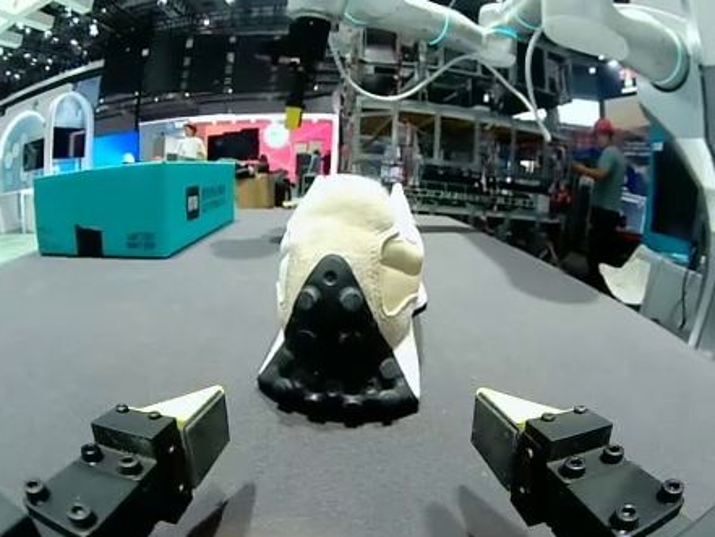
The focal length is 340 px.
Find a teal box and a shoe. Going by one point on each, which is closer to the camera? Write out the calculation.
Teal box: at (148, 208), depth: about 41.0 cm
Shoe: at (339, 362), depth: about 15.5 cm
Comparison: 15.5 < 41.0
Answer: shoe
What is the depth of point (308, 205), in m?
0.162
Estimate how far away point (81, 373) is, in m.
0.163
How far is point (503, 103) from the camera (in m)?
2.359
